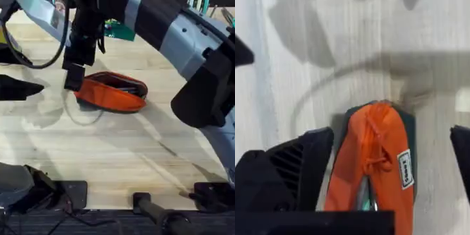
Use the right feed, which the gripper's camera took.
The spot at [262, 9] is further than the bag @ [381, 162] by how much, in cm?
9.6 centimetres
depth of the spot at [318, 224]
Use cm.
11.4 centimetres
Which is further off, the spot at [439, 171] or the spot at [382, 173]?
the spot at [439, 171]
I'd like to know the distance between the spot at [311, 136] and the bag @ [381, 162]. Use cm.
5.7 centimetres
